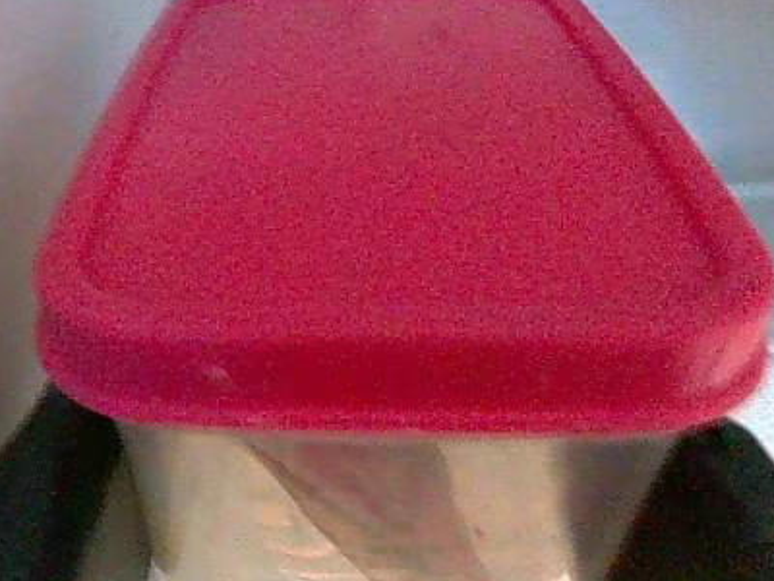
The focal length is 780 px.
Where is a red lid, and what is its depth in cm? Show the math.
Position in the image: (374, 200)
Endpoints: (64, 202), (734, 202)
Span in the image = 734 - 64 = 670 px
Real span ~ 5.9 cm
Distance from the camera = focal length * real span / span in the image = 780 * 5.9 / 670 = 6.9 cm
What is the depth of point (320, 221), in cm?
6.9
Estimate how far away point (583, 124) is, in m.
0.080
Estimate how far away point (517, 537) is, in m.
0.076
